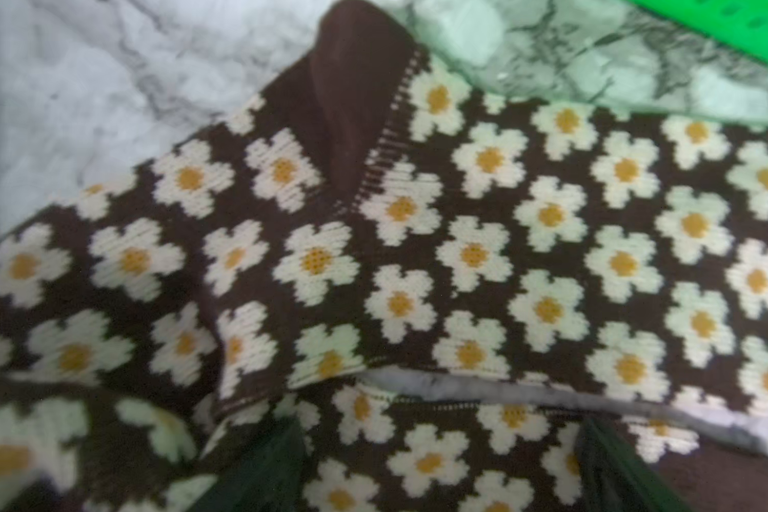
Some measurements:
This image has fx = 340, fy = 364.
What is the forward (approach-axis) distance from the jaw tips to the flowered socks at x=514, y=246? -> ~2 cm
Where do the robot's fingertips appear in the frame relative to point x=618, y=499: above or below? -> above
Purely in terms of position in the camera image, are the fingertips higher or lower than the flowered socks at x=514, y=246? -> lower
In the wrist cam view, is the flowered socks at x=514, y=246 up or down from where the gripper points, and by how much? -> up: 4 cm
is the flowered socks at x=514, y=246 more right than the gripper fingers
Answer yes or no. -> yes
